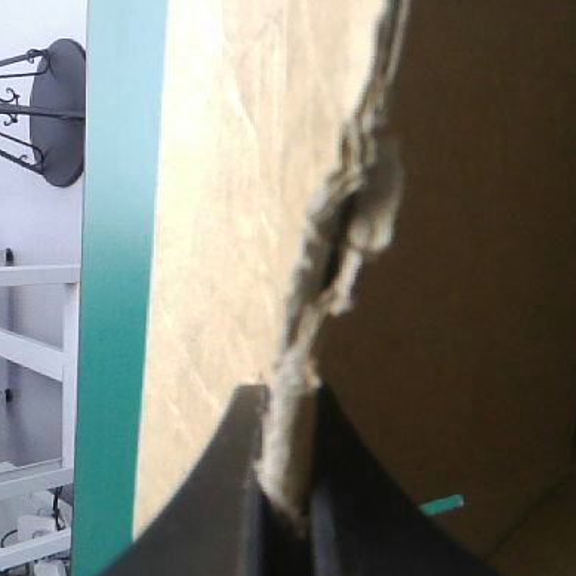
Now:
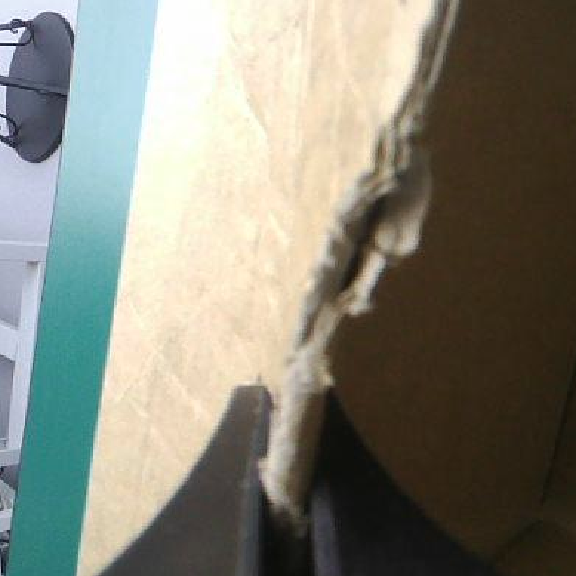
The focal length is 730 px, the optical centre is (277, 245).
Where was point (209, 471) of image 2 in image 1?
on the gripper
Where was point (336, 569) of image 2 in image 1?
on the gripper
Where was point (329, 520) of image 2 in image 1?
on the gripper
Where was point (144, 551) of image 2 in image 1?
on the gripper
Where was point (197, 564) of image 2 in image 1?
on the gripper
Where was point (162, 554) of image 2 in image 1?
on the gripper
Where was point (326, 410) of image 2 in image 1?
on the gripper
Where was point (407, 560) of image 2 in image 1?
on the gripper
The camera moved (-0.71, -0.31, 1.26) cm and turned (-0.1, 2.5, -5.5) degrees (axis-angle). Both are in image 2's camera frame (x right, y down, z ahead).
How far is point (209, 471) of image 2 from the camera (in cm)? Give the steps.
Same point in image 1: it moves with the camera, so can't triangulate
Depth ≈ 8.9 cm
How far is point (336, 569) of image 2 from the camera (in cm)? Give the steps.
Same point in image 1: it moves with the camera, so can't triangulate
Depth ≈ 6.8 cm
